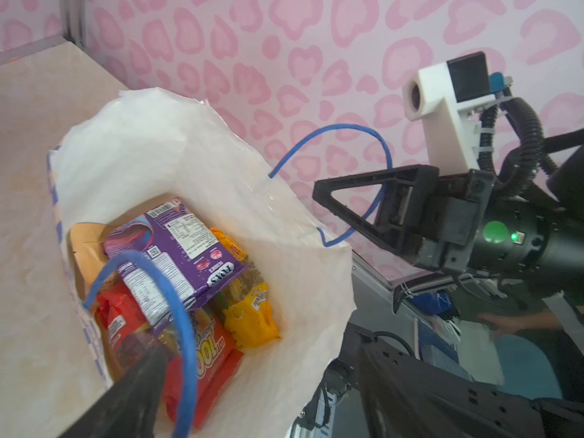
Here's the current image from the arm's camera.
The purple packet near x=176, y=247 doesn't move. Which direction in the frame, up or down, does the red packet near x=218, y=364 have to travel to reach it?
Up
Can you tell if the red packet near x=218, y=364 is to the right of your hand?
No
Which direction in the image should the purple packet near x=176, y=247 move to be in line with the gripper? Say right or left.
Right
